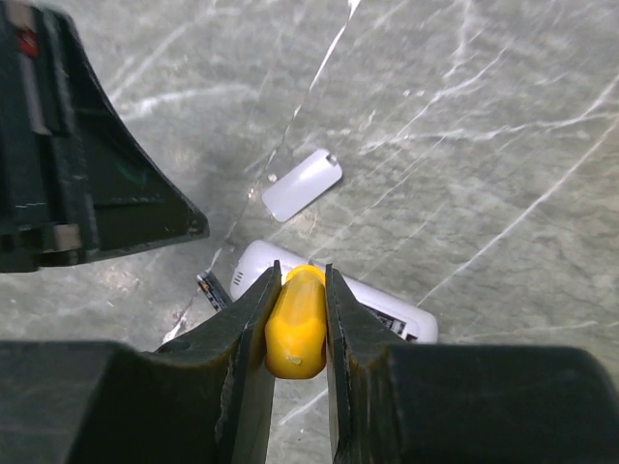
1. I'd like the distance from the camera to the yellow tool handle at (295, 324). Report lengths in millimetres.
About 101mm
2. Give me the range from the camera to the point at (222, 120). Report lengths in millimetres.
About 297mm
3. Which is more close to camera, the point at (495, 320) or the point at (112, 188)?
The point at (112, 188)
